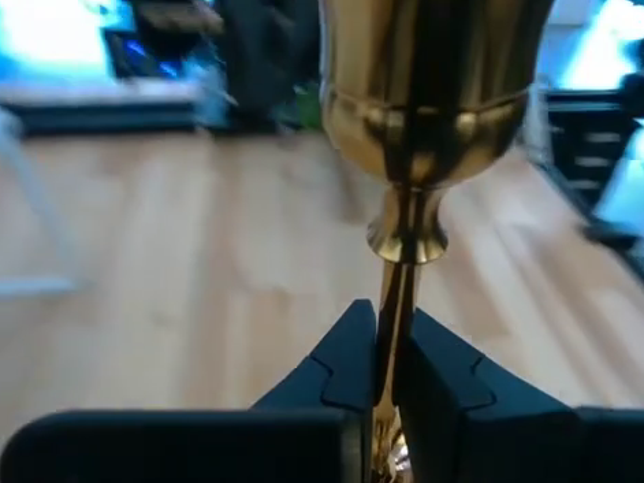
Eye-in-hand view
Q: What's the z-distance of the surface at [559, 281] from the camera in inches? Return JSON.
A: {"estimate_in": 16.0}
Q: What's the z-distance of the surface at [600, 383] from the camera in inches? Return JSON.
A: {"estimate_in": 12.7}
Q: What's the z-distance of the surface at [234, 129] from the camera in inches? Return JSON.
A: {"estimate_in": 24.7}
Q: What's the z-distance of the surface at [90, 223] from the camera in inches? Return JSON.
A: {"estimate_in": 18.5}
